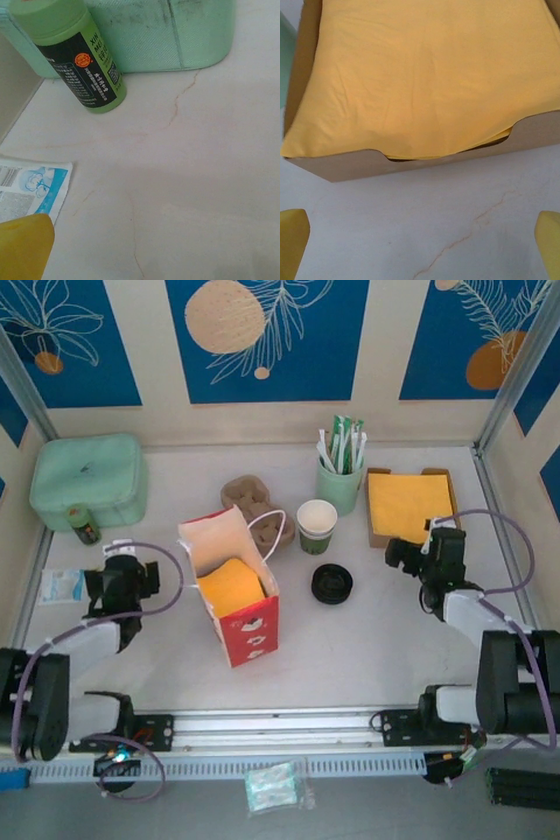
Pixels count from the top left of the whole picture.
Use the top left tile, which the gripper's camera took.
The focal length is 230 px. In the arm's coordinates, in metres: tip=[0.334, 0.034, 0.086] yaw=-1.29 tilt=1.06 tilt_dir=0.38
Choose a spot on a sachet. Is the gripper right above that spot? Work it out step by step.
Sachet: pixel (19, 189)
Going straight down, the gripper lands at: (186, 251)
Gap right in the image ~ -0.142 m
Gap up in the image ~ 0.053 m
Image right, in the arm's axes = (cos(yaw), sin(yaw)) = (cos(-1.29), sin(-1.29)) = (0.277, -0.961)
Image up, in the arm's axes = (-sin(yaw), cos(yaw)) = (0.961, 0.277)
Move = gap right * image right + gap up * image up = -0.142 * (0.277, -0.961) + 0.053 * (0.961, 0.277) = (0.012, 0.151) m
Goal = tip + move = (0.334, 0.034) + (0.012, 0.151) = (0.346, 0.185) m
Distance to move = sqrt(0.012**2 + 0.151**2) = 0.151 m
Lined up (within 0.02 m)? 0.151 >= 0.02, so no
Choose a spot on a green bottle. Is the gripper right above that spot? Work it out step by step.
Green bottle: pixel (84, 64)
Going straight down, the gripper lands at: (186, 251)
Gap right in the image ~ -0.067 m
Gap up in the image ~ 0.133 m
Image right, in the arm's axes = (cos(yaw), sin(yaw)) = (cos(-1.29), sin(-1.29)) = (0.277, -0.961)
Image up, in the arm's axes = (-sin(yaw), cos(yaw)) = (0.961, 0.277)
Move = gap right * image right + gap up * image up = -0.067 * (0.277, -0.961) + 0.133 * (0.961, 0.277) = (0.109, 0.101) m
Goal = tip + move = (0.334, 0.034) + (0.109, 0.101) = (0.443, 0.135) m
Distance to move = sqrt(0.109**2 + 0.101**2) = 0.149 m
Lined up (within 0.02 m)? 0.149 >= 0.02, so no
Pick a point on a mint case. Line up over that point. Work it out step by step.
Mint case: pixel (162, 35)
Going straight down, the gripper lands at: (186, 251)
Gap right in the image ~ -0.004 m
Gap up in the image ~ 0.170 m
Image right, in the arm's axes = (cos(yaw), sin(yaw)) = (cos(-1.29), sin(-1.29)) = (0.277, -0.961)
Image up, in the arm's axes = (-sin(yaw), cos(yaw)) = (0.961, 0.277)
Move = gap right * image right + gap up * image up = -0.004 * (0.277, -0.961) + 0.170 * (0.961, 0.277) = (0.162, 0.051) m
Goal = tip + move = (0.334, 0.034) + (0.162, 0.051) = (0.496, 0.085) m
Distance to move = sqrt(0.162**2 + 0.051**2) = 0.170 m
Lined up before the move (within 0.02 m)? 0.170 >= 0.02, so no
